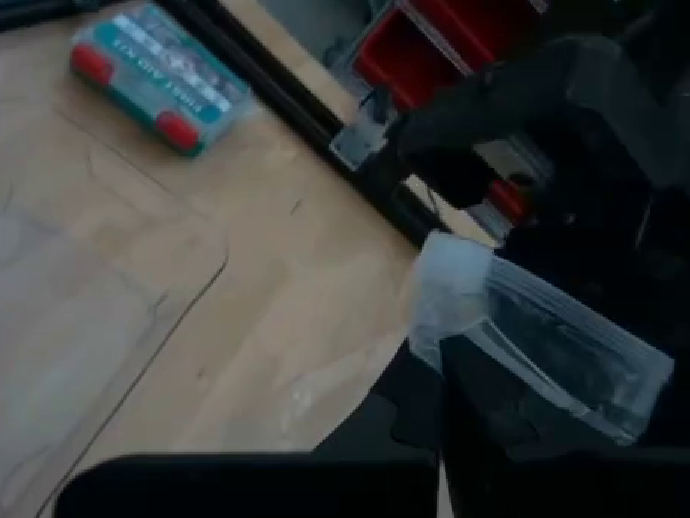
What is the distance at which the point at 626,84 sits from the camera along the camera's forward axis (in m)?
0.094

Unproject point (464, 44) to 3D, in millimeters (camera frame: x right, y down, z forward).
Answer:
(445, -797, 1761)

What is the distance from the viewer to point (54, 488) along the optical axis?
1.085ft

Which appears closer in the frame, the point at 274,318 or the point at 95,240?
the point at 95,240

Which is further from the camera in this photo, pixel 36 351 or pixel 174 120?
pixel 174 120

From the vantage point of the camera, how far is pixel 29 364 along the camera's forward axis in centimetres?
35.6

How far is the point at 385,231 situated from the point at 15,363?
1.470 ft

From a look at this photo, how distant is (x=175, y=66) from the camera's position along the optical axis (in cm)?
51.2

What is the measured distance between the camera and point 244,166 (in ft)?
1.881

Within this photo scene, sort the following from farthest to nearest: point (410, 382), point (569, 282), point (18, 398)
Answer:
point (18, 398) → point (569, 282) → point (410, 382)

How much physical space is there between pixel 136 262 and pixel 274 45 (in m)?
0.438

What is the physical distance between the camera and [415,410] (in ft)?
0.215

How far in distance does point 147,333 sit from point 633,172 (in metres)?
0.397

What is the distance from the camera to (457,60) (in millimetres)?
1808

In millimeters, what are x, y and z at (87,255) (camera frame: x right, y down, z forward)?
(-211, -3, 417)

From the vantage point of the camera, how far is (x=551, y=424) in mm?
60

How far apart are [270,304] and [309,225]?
13.1 cm

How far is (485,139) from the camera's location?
0.102 m

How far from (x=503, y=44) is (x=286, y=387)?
1.741 m

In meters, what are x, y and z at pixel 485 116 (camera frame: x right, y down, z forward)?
(0.031, -0.032, 0.105)

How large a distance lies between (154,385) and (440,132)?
1.171 feet

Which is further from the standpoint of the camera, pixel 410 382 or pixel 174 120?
pixel 174 120

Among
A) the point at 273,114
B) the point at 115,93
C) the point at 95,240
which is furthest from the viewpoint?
the point at 273,114
